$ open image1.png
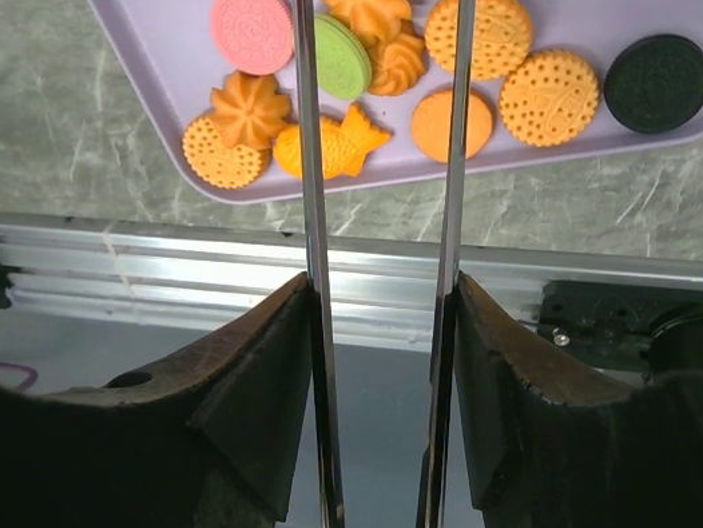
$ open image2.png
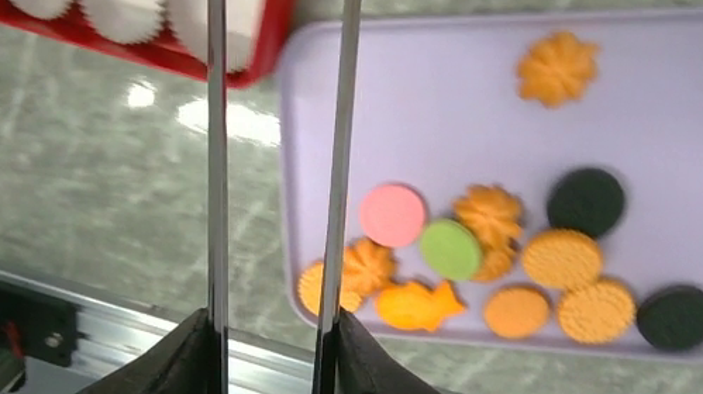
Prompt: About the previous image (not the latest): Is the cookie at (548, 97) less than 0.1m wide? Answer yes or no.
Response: yes

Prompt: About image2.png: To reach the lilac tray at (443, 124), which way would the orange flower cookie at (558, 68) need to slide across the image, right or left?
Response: left

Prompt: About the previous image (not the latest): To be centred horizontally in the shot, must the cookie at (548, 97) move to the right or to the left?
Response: left

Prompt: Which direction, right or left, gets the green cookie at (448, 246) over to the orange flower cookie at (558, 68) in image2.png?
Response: right

